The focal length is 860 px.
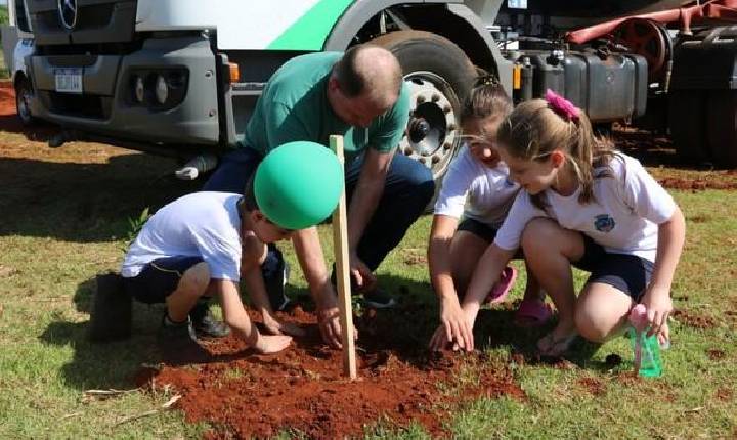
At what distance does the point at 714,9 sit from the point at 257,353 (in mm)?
6687

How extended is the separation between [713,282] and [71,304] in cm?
313

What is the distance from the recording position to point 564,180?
10.2 feet

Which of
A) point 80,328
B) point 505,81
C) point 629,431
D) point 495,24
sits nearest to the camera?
point 629,431

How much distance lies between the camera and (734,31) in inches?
313

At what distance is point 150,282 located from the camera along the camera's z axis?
10.9ft

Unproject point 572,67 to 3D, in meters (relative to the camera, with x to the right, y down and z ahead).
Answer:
(1.62, -1.21, 6.82)

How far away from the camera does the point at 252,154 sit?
3965 mm

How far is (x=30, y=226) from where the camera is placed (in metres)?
5.74

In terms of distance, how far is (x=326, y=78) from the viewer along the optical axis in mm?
3656

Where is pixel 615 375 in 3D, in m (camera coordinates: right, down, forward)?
(0.91, 0.57, 3.16)

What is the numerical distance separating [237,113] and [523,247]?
2152mm

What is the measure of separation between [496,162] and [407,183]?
0.59 meters

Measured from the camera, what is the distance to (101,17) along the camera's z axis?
5.29 meters

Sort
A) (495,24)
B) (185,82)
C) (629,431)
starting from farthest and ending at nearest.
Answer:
(495,24) → (185,82) → (629,431)

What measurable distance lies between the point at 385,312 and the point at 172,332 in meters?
0.95

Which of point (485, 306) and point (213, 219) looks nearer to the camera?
point (213, 219)

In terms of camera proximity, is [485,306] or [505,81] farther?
[505,81]

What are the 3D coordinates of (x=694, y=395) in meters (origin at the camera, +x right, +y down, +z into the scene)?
(1.13, 0.61, 2.98)

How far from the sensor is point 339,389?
2.93m

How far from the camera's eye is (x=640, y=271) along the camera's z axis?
3.30 m

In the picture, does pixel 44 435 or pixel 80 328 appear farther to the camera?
pixel 80 328

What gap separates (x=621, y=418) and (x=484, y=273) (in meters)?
0.81
